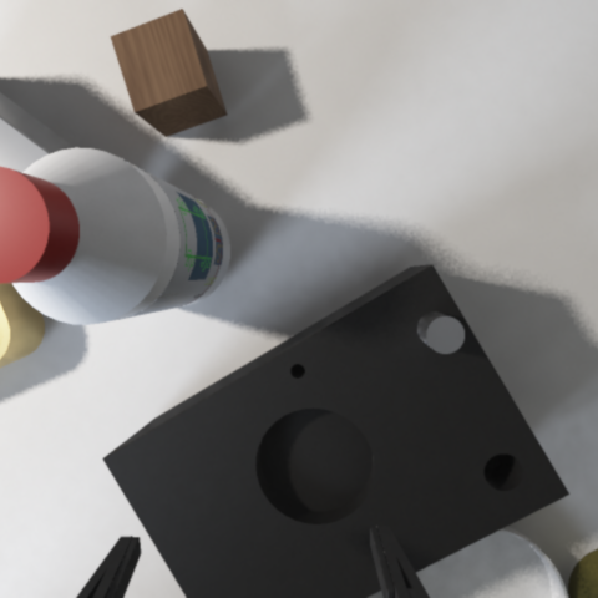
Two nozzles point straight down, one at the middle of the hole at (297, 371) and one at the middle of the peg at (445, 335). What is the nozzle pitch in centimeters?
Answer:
5.7 cm
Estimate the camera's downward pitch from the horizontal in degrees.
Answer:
84 deg
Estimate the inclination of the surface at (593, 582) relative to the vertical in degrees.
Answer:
2 deg
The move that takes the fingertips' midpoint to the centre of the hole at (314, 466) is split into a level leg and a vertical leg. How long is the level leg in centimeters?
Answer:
1.5 cm
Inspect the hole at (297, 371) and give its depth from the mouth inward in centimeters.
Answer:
0.8 cm
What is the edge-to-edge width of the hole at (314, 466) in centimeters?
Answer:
4.9 cm
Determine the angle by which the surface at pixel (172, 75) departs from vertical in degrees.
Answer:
90 deg
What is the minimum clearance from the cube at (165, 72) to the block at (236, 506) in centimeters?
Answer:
11.7 cm
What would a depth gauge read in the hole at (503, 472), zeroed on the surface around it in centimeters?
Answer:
1.9 cm
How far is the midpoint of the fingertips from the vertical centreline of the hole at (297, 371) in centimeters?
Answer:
4.3 cm
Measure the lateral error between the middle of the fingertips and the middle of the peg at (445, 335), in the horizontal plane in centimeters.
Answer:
8.7 cm
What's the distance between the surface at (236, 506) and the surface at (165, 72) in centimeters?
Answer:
19.2 cm
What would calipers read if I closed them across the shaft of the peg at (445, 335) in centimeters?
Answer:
1.3 cm
